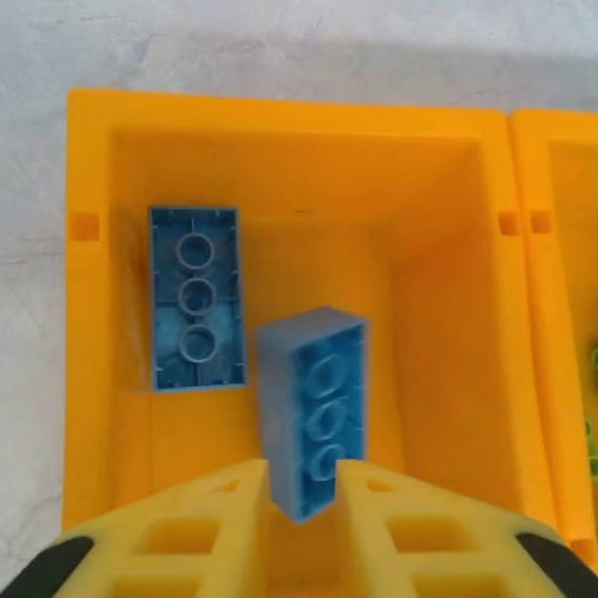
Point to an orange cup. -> Can't see any orange cup
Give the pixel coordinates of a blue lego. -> (313,399)
